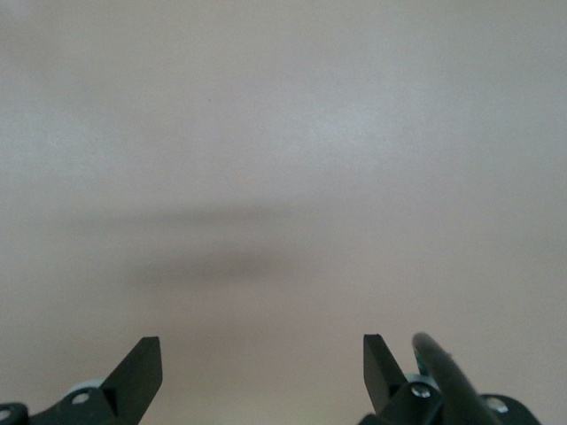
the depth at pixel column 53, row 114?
about 57.4 cm
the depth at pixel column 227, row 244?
about 59.9 cm
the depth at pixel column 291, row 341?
about 62.0 cm
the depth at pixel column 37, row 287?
about 61.1 cm
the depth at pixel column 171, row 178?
about 58.6 cm
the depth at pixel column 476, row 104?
about 56.7 cm
